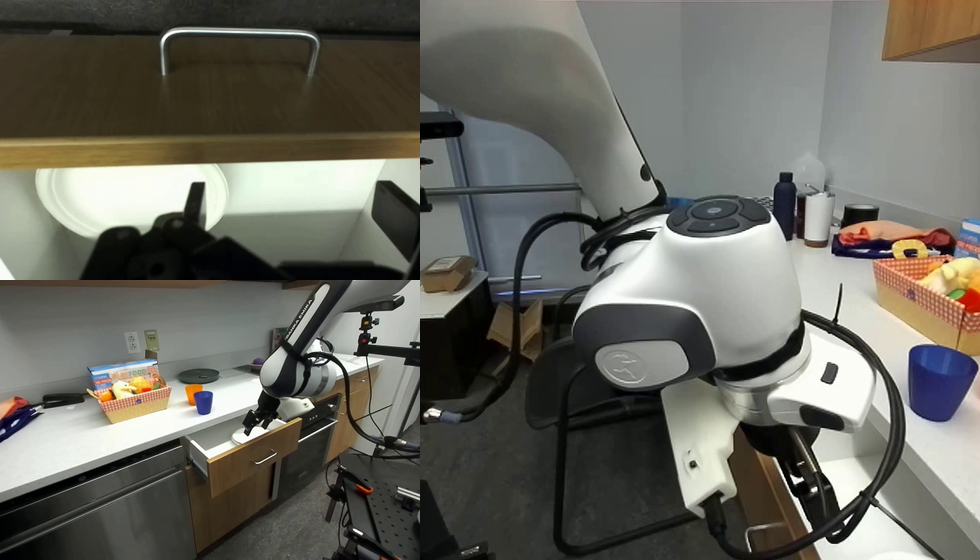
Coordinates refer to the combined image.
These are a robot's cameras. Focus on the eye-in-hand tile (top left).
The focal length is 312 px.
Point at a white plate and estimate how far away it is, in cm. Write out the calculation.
Pixel: (124, 195)
Edges: (43, 204), (226, 198)
Span in the image = sqrt((226 - 43)^2 + (204 - 198)^2) = 183 px
True span ≈ 18.0 cm
Distance = focal length * true span / span in the image = 312 * 18.0 / 183 = 30.7 cm
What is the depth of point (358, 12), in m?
0.94
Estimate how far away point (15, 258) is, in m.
0.27
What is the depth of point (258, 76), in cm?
21.4
